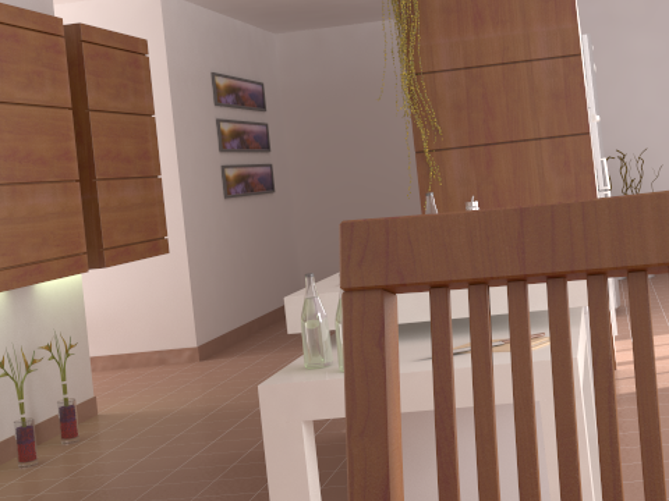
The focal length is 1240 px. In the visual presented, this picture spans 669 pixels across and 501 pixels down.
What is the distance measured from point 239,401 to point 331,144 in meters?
4.90

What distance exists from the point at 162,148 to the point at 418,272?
24.8 feet

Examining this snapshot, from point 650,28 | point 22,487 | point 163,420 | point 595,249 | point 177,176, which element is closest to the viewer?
point 595,249

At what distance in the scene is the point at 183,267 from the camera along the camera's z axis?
8424 mm

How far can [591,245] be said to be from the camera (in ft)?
2.99

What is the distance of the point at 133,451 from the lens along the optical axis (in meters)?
5.68

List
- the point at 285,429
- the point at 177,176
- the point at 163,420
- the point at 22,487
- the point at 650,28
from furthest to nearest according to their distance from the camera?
the point at 650,28 > the point at 177,176 > the point at 163,420 > the point at 22,487 > the point at 285,429

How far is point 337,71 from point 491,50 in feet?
16.6

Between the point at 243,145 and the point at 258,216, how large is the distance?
0.63 meters

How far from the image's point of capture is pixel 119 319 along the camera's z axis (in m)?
8.55

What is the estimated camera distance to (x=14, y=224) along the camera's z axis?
5.26 m

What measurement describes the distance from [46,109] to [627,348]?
11.0ft

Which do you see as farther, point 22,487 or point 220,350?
point 220,350

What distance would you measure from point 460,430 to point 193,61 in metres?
6.01

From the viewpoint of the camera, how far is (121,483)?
5063 millimetres

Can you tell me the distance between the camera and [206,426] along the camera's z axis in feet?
19.9

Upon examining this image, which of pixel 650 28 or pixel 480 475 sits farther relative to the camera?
pixel 650 28

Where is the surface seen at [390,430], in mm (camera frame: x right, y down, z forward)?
(44, 137, 959)

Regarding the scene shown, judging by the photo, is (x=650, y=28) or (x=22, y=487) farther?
(x=650, y=28)

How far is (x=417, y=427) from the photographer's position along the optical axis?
332 cm

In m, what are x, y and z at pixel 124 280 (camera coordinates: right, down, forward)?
(-1.40, 0.19, 8.52)

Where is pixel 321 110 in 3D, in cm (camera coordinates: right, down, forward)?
(-12, -127, 1120)

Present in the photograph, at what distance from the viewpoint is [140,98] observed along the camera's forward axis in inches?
266
